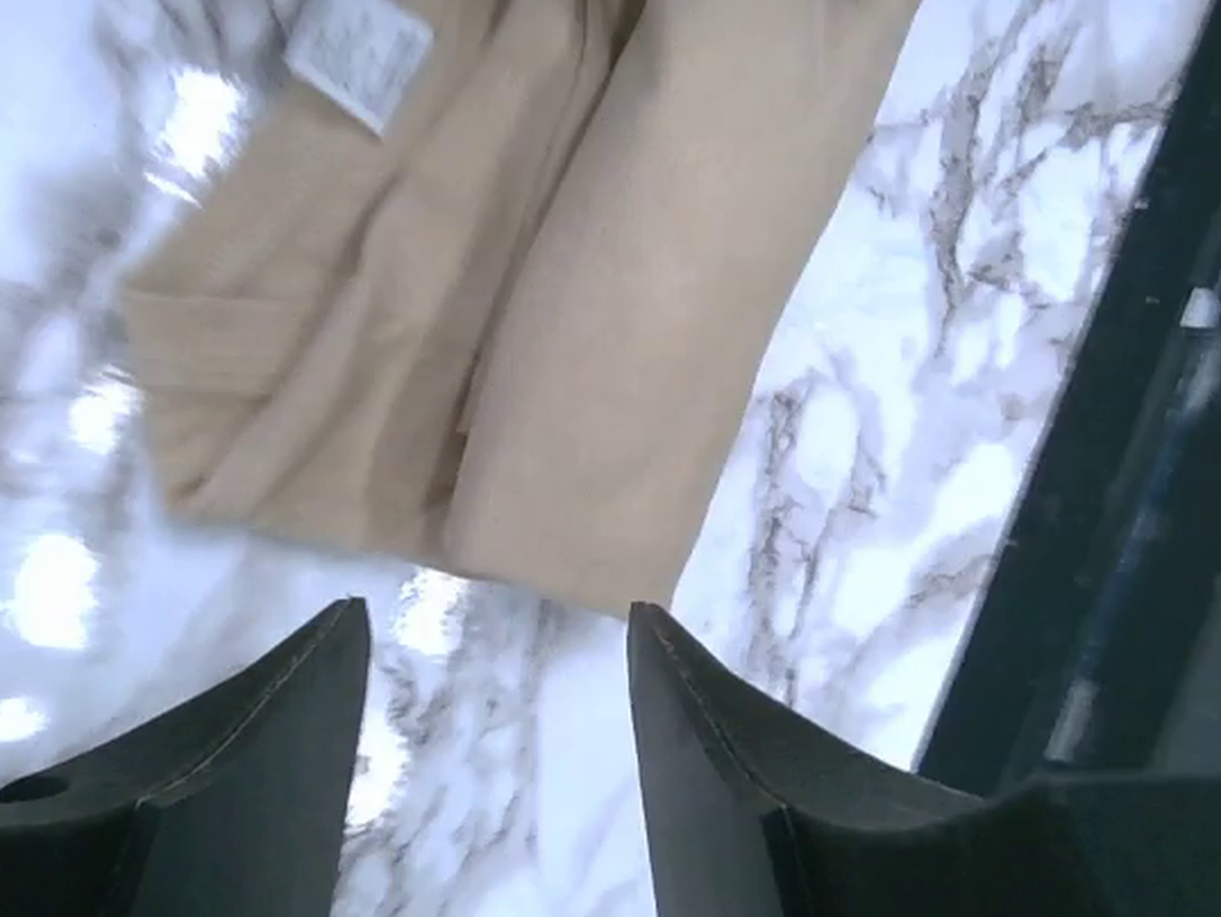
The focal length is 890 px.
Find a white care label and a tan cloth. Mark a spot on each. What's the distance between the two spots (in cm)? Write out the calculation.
White care label: pixel (355, 46), depth ~ 23.2 cm
Tan cloth: pixel (309, 327), depth ~ 24.0 cm
Difference in the image plane ~ 7.4 cm
Depth difference = 24.0 - 23.2 = 0.8 cm
Total distance = sqrt(difference in the image plane**2 + depth difference**2) = sqrt(7.4**2 + 0.8**2) = 7.4 cm
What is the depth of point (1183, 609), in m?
0.375
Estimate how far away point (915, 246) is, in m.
0.302
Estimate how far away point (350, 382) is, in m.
0.245
